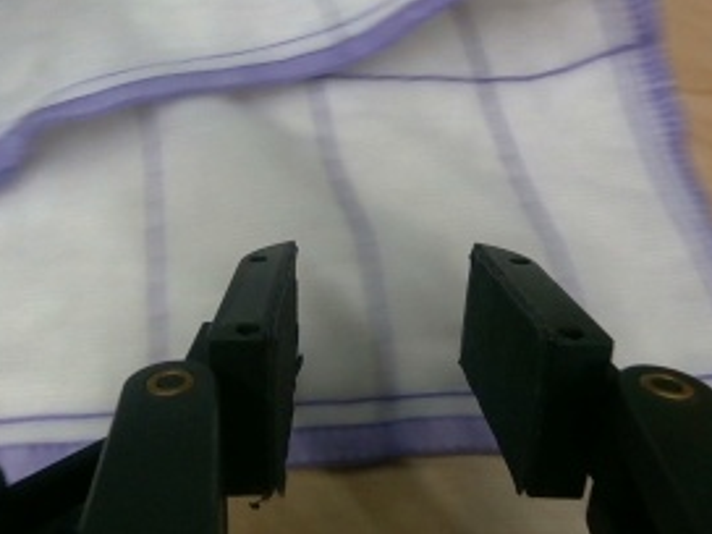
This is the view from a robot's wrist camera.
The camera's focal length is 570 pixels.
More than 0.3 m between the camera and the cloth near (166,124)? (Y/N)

N

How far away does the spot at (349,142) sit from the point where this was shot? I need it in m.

0.143 m

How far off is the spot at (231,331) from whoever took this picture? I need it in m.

0.071 m

